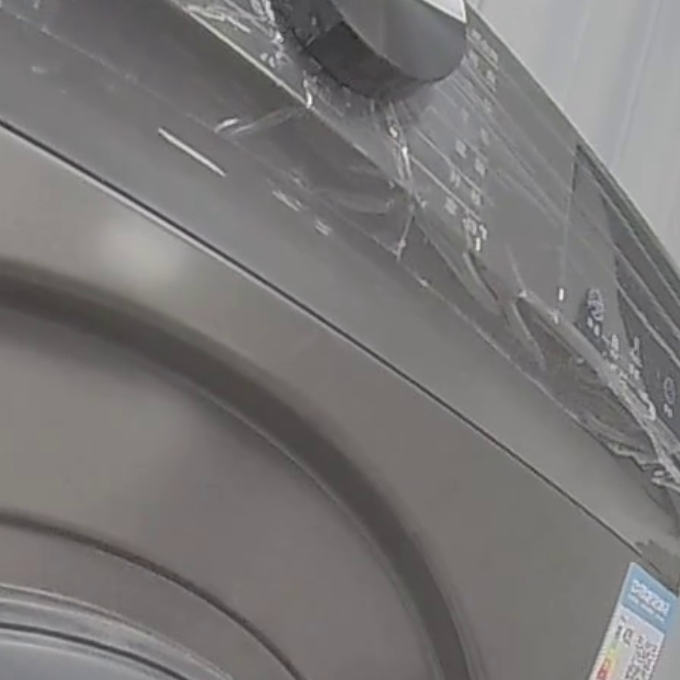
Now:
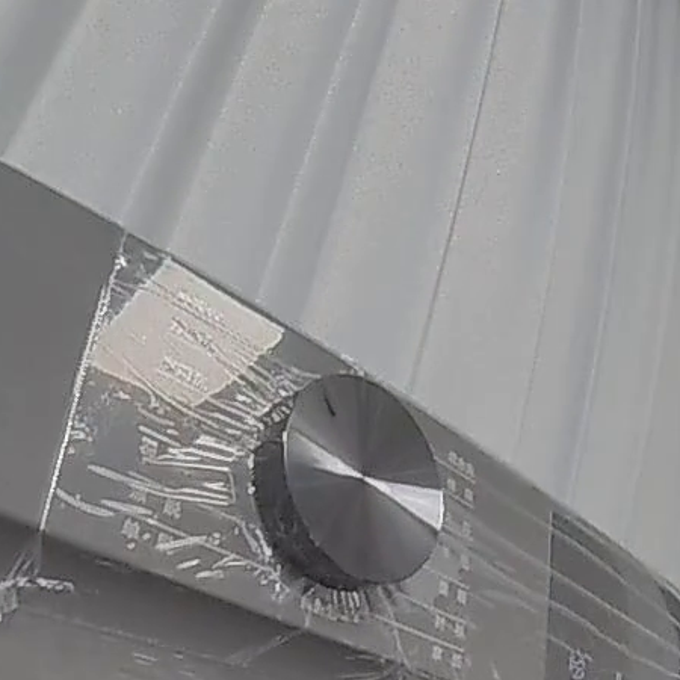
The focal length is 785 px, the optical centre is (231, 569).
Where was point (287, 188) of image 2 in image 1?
out of view
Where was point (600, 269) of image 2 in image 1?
[621, 101]
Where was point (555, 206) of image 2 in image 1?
[581, 27]
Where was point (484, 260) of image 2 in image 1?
hidden
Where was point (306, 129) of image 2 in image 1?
out of view
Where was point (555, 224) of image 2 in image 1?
[579, 45]
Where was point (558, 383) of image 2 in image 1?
hidden
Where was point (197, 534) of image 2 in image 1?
out of view
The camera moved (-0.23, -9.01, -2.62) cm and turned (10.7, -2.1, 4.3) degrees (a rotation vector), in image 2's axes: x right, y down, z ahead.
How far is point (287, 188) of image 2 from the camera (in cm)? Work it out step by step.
In image 1: out of view, so can't triangulate
Depth by eye ≈ 88.2 cm
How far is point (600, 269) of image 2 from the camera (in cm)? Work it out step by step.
In image 1: (621, 101)
Lens distortion: too large to triangulate
Depth by eye ≈ 125.6 cm
